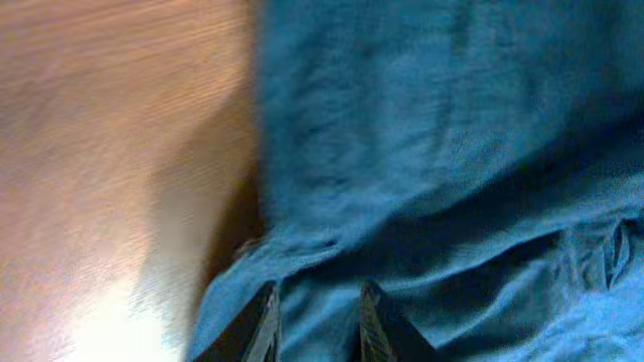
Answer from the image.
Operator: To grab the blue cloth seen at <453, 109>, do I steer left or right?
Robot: Easy: right.
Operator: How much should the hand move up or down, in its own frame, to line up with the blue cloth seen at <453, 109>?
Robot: Looks like 1.1 inches up.
